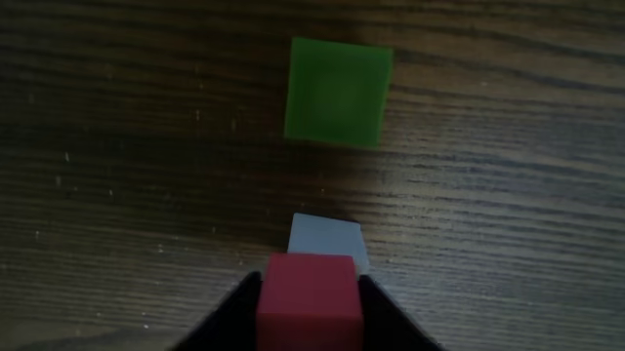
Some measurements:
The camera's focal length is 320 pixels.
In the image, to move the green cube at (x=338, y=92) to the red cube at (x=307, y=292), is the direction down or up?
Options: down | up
down
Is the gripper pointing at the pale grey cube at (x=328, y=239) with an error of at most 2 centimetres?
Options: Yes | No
Yes
